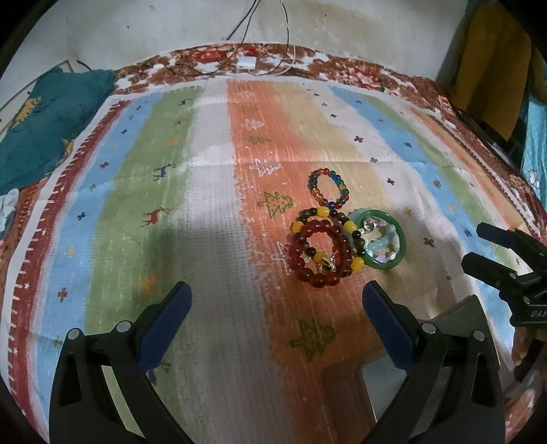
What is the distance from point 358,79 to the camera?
0.660 meters

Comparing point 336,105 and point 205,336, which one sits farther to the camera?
point 336,105

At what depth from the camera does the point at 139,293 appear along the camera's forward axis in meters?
0.159

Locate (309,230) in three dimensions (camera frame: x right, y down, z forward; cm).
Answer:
(3.3, 0.5, 21.5)

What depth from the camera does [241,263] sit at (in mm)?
193

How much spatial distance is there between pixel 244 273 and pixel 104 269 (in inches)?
6.16

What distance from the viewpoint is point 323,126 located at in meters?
0.378

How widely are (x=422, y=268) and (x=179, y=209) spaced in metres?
0.297

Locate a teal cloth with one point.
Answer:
(44,123)

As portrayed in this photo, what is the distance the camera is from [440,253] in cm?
22.2

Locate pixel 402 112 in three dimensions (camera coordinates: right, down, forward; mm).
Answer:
(433, -391, 556)

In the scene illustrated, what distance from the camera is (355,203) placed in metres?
0.259

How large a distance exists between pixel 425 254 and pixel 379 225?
0.248 feet

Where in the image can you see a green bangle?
(385, 265)

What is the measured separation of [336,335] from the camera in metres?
0.162

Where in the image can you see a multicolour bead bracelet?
(313,179)

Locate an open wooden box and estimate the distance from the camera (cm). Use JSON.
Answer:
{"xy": [338, 383], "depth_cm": 13.5}

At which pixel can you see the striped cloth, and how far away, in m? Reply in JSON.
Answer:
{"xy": [212, 212], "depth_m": 0.225}

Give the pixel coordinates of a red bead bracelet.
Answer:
(301, 263)

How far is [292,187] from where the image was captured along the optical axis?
262 millimetres

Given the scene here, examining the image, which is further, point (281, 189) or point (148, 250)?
point (281, 189)

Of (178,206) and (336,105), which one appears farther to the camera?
(336,105)

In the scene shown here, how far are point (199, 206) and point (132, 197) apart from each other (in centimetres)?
10.1
